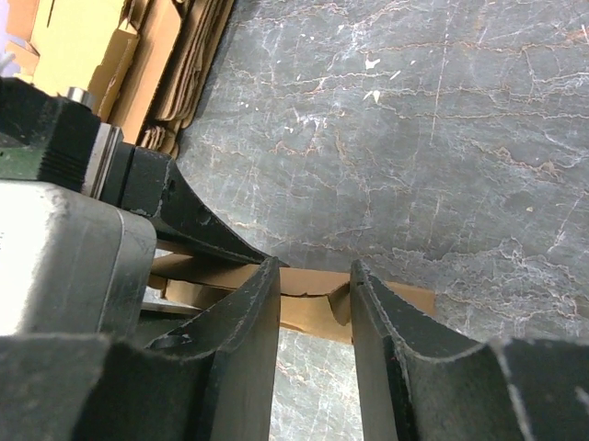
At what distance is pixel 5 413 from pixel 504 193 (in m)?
0.217

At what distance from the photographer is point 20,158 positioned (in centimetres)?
7.1

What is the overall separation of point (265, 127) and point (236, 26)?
11.8 centimetres

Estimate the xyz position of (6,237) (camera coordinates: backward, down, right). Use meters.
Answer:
(-0.063, 0.003, -0.044)

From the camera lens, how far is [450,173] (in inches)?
8.71

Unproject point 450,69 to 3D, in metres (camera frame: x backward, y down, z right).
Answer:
(-0.232, -0.091, 0.094)

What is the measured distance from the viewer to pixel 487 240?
7.98 inches

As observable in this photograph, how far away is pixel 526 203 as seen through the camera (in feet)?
0.636

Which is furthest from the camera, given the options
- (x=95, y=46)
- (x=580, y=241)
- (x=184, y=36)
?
(x=95, y=46)

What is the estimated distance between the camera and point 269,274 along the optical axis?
0.123 metres

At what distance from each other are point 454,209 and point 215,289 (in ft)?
0.442

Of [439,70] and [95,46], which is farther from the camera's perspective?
[95,46]

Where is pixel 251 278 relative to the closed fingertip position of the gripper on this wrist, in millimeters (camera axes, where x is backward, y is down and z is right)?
(29, 0, -21)

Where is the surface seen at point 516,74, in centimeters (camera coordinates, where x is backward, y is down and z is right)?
(-20.8, -7.9, 12.1)

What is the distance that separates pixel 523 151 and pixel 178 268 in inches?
7.35

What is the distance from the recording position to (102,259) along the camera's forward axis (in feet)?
0.233

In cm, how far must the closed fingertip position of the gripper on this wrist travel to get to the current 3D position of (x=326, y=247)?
11.7

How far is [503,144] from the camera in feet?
0.675

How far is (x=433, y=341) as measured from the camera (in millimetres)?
72

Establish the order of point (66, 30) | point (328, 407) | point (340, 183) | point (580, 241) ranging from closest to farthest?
point (580, 241) → point (328, 407) → point (340, 183) → point (66, 30)

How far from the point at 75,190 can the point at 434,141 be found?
20.2cm

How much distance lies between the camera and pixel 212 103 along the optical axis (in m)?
0.373

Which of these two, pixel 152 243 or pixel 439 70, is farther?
pixel 439 70

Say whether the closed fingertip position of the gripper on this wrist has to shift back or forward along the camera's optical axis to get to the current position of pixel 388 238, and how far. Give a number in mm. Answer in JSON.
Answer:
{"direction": "forward", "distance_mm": 89}

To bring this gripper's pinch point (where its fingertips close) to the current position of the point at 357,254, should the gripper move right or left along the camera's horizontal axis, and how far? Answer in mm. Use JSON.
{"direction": "right", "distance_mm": 32}

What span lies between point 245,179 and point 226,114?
0.070m

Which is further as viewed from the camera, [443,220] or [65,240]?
[443,220]
